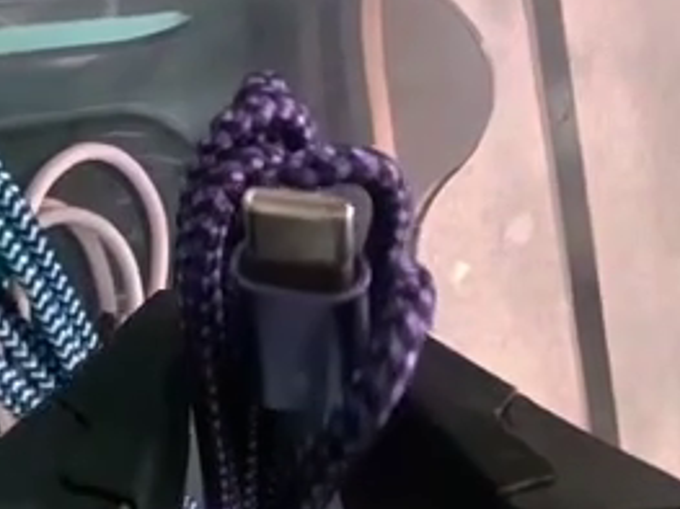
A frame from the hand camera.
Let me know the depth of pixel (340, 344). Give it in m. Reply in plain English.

Looks like 0.08 m.

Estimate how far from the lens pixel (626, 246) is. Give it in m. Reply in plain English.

1.52 m.

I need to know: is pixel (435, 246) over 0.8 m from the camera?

yes

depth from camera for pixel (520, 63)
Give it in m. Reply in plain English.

Roughly 1.36 m from the viewpoint.

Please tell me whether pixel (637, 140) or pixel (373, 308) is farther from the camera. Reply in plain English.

I think pixel (637, 140).

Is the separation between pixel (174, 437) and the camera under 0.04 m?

no

